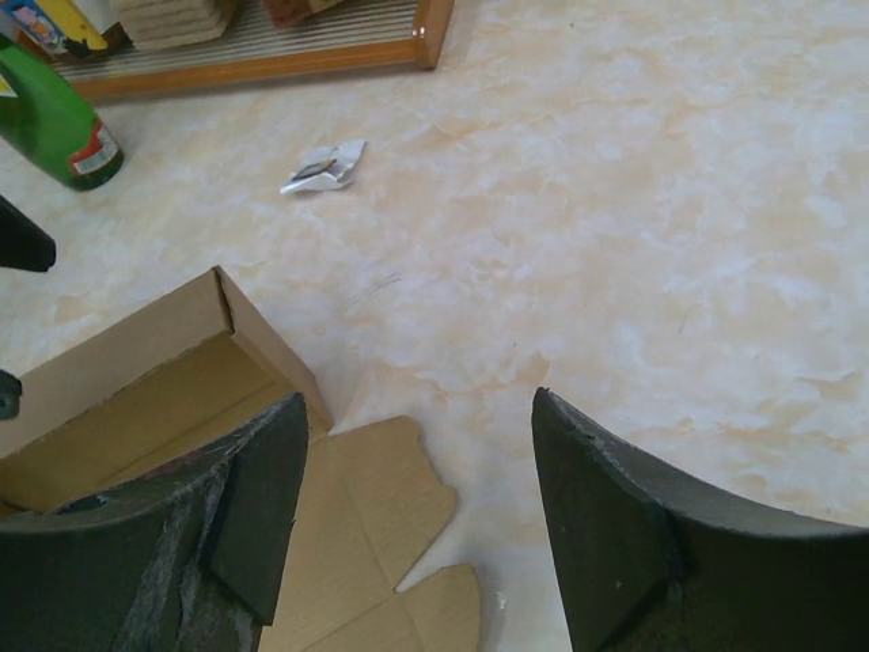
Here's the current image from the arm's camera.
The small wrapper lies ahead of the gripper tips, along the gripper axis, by 26.1 centimetres.
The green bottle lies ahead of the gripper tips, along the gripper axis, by 31.7 centimetres.
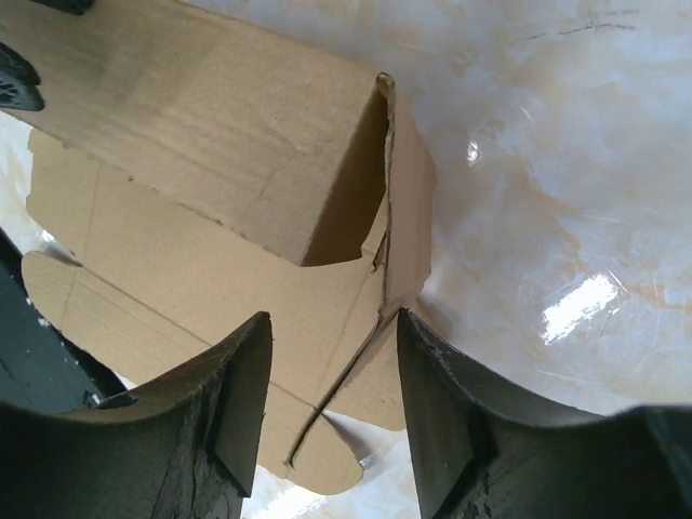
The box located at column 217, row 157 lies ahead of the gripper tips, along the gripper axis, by 1.0 centimetres.
